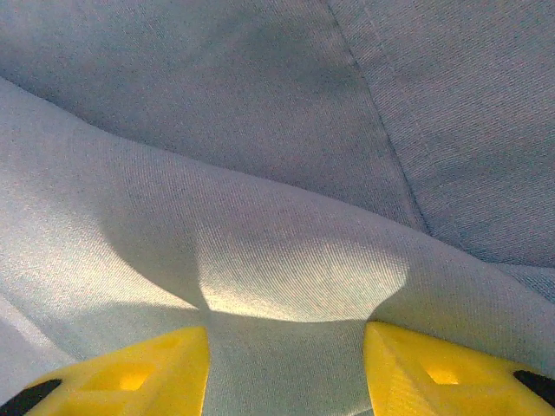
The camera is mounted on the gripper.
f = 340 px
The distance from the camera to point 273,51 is 9 centimeters.
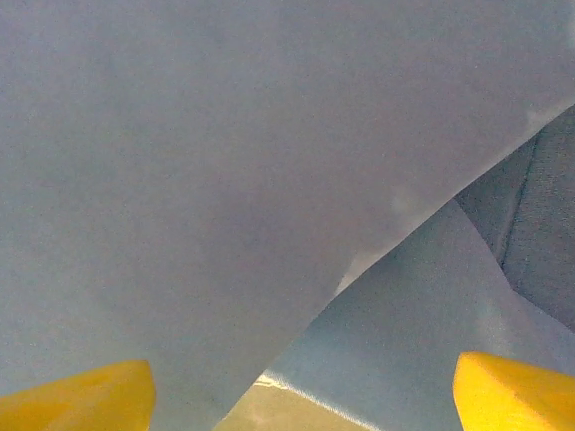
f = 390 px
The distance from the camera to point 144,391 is 9 centimeters.
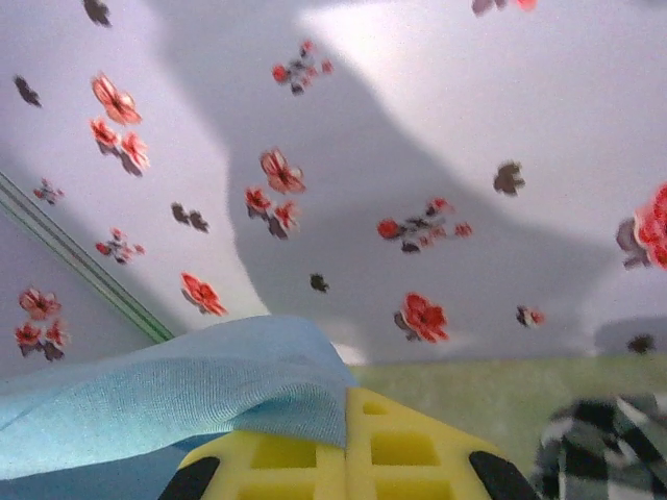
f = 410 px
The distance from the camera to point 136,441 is 8 centimeters.
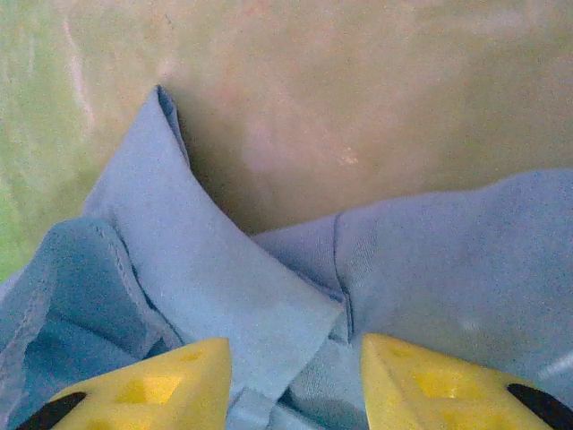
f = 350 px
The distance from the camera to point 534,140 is 7 centimeters.
